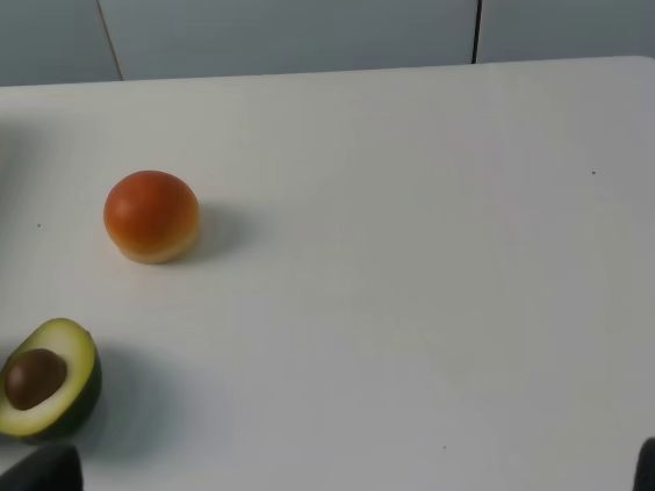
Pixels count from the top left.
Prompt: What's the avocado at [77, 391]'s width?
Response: Roughly 56 millimeters.

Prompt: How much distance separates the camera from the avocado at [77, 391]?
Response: Roughly 385 millimeters.

